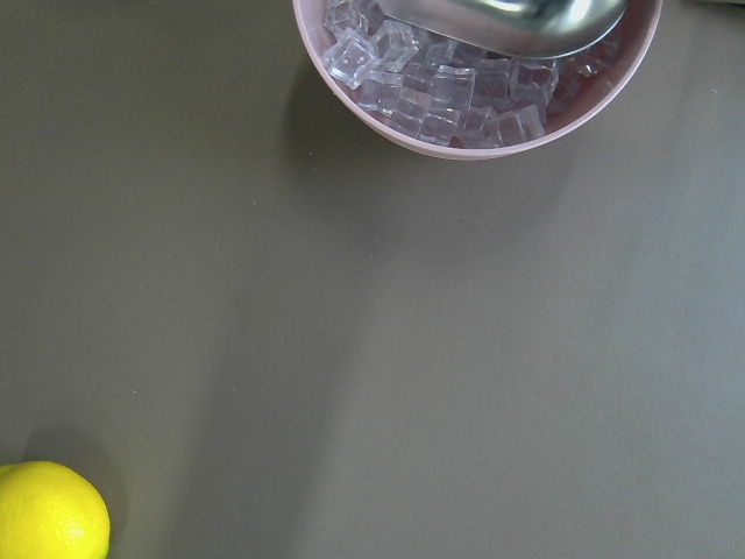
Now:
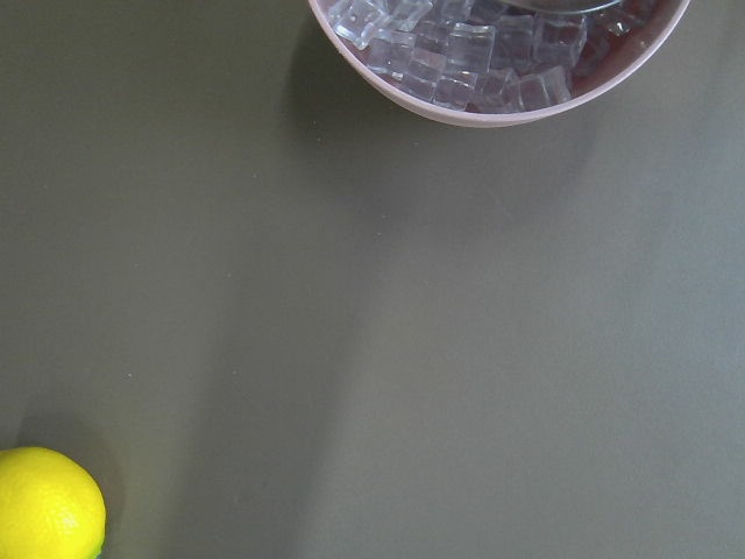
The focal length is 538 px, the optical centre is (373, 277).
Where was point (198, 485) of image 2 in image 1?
[199, 497]
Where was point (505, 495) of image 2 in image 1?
[492, 504]
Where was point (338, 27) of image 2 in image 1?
[332, 69]
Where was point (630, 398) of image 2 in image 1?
[607, 410]
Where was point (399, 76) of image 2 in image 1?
[389, 112]
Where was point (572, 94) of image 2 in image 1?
[546, 130]
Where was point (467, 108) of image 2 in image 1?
[451, 142]
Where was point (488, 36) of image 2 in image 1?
[469, 78]
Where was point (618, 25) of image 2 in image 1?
[587, 67]
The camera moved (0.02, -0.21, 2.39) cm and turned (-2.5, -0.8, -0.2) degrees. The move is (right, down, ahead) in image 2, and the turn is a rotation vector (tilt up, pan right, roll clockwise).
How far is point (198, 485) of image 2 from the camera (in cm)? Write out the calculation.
In image 1: (199, 497)
Lens distortion: small
With the camera's turn undone = (199, 497) rotated by (2.5, 0.8, 0.2) degrees = (209, 469)
Parallax in y = 469 - 485 = -16 px
Pixels from centre = 469 - 277 = 192 px
Depth = (focal length × move down - pixels from centre × move ahead) / parallax = (538 × (-0.21) - 192 × 2.39) / (-16) = (-112.98 - 458.88) / (-16) = -571.86 / (-16) = 35.7 cm
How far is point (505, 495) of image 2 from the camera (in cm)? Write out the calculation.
In image 1: (492, 504)
Lens distortion: small
With the camera's turn undone = (492, 504) rotated by (2.5, 0.8, 0.2) degrees = (497, 478)
Parallax in y = 478 - 495 = -17 px
Pixels from centre = 478 - 277 = 201 px
Depth = (focal length × move down - pixels from centre × move ahead) / parallax = (538 × (-0.21) - 201 × 2.39) / (-17) = (-112.98 - 480.39) / (-17) = -593.37 / (-17) = 34.9 cm
